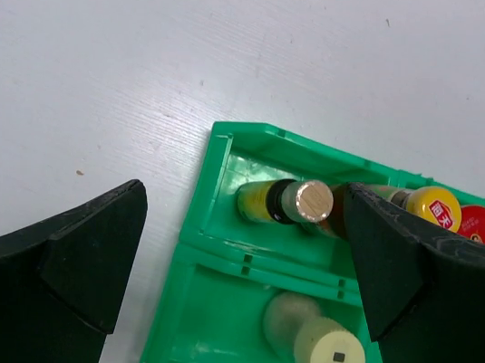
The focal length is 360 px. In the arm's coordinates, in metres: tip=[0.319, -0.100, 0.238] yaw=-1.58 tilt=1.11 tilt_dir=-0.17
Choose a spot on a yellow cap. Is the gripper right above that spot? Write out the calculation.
Yellow cap: at (432, 204)
Spot straight below the gripper: (188, 205)
Offset right in the image ≈ 0.129 m
Offset up in the image ≈ -0.004 m
Image right, in the arm's axes = (cos(yaw), sin(yaw)) = (cos(-1.58), sin(-1.58)) = (-0.009, -1.000)
Image up, in the arm's axes = (-sin(yaw), cos(yaw)) = (1.000, -0.009)
Move = offset right * image right + offset up * image up = 0.129 * (-0.009, -1.000) + (-0.004) * (1.000, -0.009) = (-0.005, -0.129) m
Goal = tip + move = (0.319, -0.100) + (-0.005, -0.129) = (0.314, -0.229) m
Length of the move = sqrt((-0.005)^2 + (-0.129)^2) = 0.129 m
Lined up (within 0.02 m)? 0.129 >= 0.02, so no
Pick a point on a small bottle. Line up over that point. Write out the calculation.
Small bottle: at (284, 200)
Spot straight below the gripper: (188, 205)
Offset right in the image ≈ 0.053 m
Offset up in the image ≈ 0.000 m
Image right, in the arm's axes = (cos(yaw), sin(yaw)) = (cos(-1.58), sin(-1.58)) = (-0.009, -1.000)
Image up, in the arm's axes = (-sin(yaw), cos(yaw)) = (1.000, -0.009)
Move = offset right * image right + offset up * image up = 0.053 * (-0.009, -1.000) + 0.000 * (1.000, -0.009) = (0.000, -0.053) m
Goal = tip + move = (0.319, -0.100) + (0.000, -0.053) = (0.319, -0.153) m
Length of the move = sqrt(0.000^2 + (-0.053)^2) = 0.053 m
Lined up before moving (within 0.02 m)? 0.053 >= 0.02, so no
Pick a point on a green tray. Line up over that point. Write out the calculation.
Green tray: at (215, 299)
Spot straight below the gripper: (188, 205)
Offset right in the image ≈ 0.033 m
Offset up in the image ≈ -0.092 m
Image right, in the arm's axes = (cos(yaw), sin(yaw)) = (cos(-1.58), sin(-1.58)) = (-0.009, -1.000)
Image up, in the arm's axes = (-sin(yaw), cos(yaw)) = (1.000, -0.009)
Move = offset right * image right + offset up * image up = 0.033 * (-0.009, -1.000) + (-0.092) * (1.000, -0.009) = (-0.092, -0.032) m
Goal = tip + move = (0.319, -0.100) + (-0.092, -0.032) = (0.227, -0.132) m
Length of the move = sqrt((-0.092)^2 + (-0.032)^2) = 0.097 m
Lined up before moving (within 0.02 m)? 0.097 >= 0.02, so no
